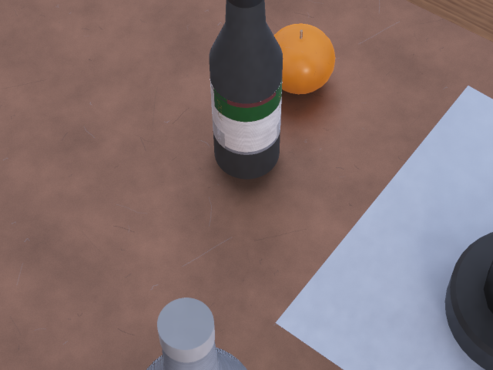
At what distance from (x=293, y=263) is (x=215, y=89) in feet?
0.545

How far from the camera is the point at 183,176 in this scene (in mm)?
964

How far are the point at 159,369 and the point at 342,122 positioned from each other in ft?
1.413

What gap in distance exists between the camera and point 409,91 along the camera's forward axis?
1013mm

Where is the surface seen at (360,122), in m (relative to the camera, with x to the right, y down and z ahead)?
(0.107, -0.059, 0.995)

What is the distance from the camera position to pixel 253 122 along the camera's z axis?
887mm

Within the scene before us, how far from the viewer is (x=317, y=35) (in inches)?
38.41

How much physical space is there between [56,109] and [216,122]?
181 mm

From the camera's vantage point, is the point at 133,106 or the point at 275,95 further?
the point at 133,106

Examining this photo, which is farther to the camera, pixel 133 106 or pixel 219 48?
pixel 133 106

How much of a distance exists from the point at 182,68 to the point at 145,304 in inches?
9.99

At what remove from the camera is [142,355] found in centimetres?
87.2

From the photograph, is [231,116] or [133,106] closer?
[231,116]

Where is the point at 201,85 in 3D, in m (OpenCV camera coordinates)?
(-0.043, -0.095, 1.018)

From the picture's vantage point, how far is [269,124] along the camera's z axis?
90.1 centimetres

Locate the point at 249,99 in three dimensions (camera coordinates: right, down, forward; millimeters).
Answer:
(2, -70, 859)

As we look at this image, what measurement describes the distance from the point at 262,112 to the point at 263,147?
5.3 centimetres

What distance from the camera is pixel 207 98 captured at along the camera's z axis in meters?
1.010

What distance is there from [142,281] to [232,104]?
0.172 m

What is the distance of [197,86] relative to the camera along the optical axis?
1.018 meters

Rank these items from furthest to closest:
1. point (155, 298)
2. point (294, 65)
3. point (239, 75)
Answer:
point (294, 65) → point (155, 298) → point (239, 75)

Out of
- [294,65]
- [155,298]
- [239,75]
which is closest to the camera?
[239,75]

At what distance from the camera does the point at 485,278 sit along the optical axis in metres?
0.868
